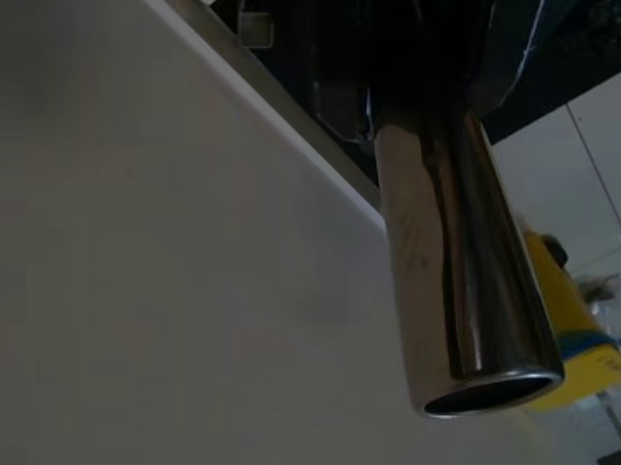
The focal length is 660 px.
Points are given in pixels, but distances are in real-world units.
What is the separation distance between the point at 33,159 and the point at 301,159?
1.606ft

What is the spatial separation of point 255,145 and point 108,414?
44.5 centimetres

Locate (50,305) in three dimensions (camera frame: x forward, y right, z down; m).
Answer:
(0.376, -0.145, 0.041)

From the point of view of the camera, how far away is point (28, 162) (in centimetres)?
41.8

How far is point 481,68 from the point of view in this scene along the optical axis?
0.08 metres

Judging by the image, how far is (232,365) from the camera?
497mm

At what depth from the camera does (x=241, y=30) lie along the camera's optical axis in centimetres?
81.8

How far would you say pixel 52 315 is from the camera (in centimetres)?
37.4

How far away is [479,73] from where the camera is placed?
85mm

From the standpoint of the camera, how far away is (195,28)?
0.74 metres

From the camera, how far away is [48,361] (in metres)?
0.36

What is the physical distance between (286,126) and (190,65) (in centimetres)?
18.1

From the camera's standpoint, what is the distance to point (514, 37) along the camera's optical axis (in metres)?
0.08

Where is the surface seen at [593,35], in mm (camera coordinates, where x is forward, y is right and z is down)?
(791, 356, -248)

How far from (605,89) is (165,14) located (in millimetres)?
722

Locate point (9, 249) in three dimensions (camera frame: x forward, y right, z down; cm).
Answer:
(37.1, -16.6, 0.9)
